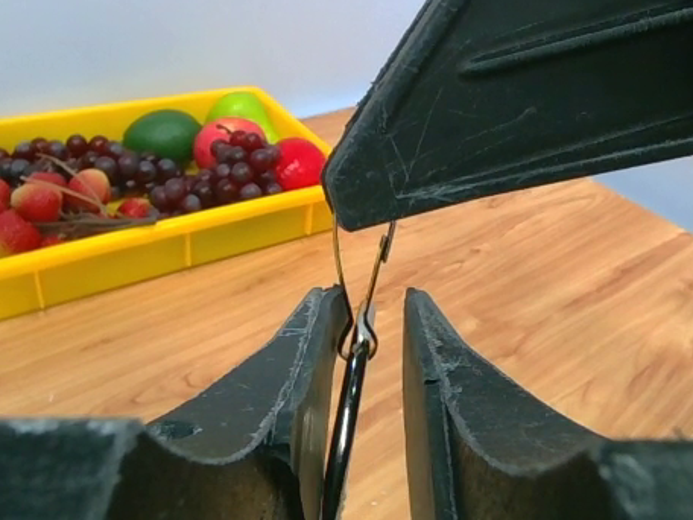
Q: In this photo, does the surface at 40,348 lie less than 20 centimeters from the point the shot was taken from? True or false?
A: False
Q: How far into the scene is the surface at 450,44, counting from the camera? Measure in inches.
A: 4.5 inches
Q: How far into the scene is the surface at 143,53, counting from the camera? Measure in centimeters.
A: 72.9 centimeters
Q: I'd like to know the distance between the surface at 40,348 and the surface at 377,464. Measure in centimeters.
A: 27.2 centimeters
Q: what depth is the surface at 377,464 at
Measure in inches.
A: 18.2 inches
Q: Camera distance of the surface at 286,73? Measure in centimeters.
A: 86.6 centimeters
